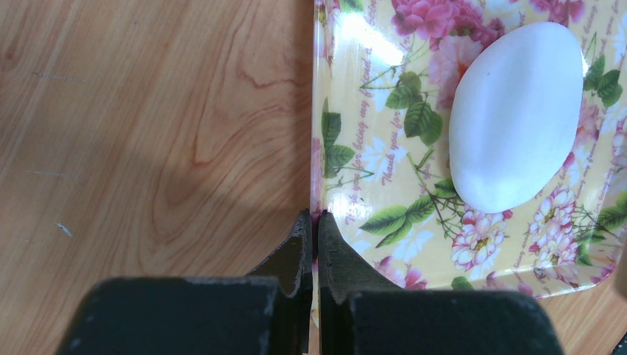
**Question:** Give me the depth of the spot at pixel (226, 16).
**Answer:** The depth is 118 millimetres.

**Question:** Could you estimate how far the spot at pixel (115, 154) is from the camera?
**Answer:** That's 122 millimetres.

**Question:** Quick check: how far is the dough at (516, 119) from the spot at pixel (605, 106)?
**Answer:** My estimate is 83 millimetres.

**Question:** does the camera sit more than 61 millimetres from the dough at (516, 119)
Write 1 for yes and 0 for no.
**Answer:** 1

